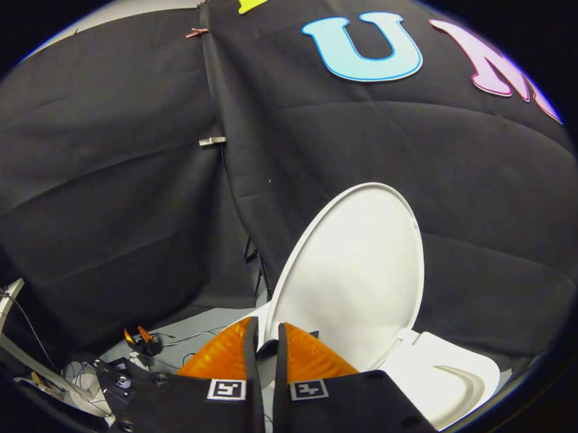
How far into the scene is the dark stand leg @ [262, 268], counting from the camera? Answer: 111.5 centimetres
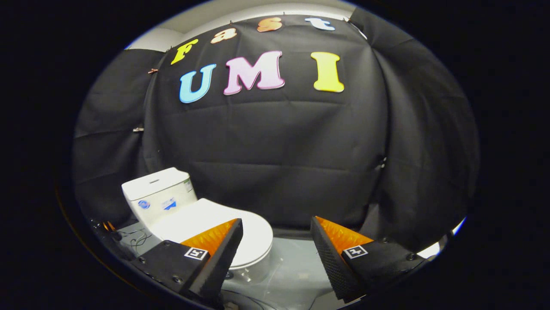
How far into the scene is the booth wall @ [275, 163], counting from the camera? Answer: 76.9 centimetres
